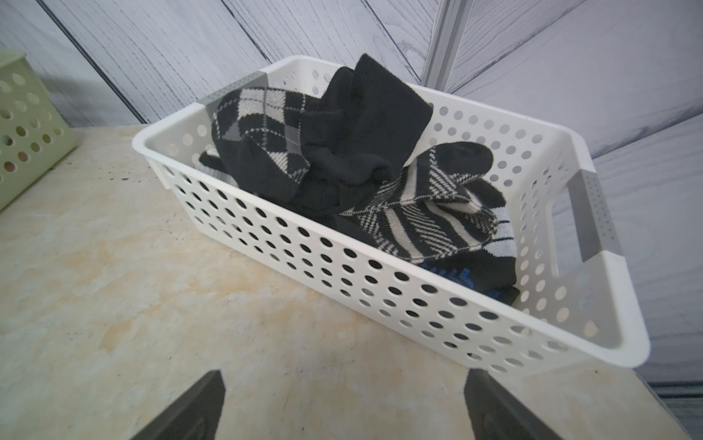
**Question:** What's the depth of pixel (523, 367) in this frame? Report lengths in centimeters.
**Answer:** The camera is 12.8 cm from pixel (523, 367).

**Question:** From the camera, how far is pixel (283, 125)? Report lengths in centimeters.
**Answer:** 17.9 cm.

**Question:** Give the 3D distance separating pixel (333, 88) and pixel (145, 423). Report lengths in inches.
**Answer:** Best guess: 9.4 in.

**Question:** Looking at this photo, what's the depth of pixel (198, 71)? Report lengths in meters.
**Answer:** Roughly 0.327 m.

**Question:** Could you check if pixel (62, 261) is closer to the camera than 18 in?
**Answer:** yes

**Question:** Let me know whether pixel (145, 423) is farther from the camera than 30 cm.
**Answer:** no

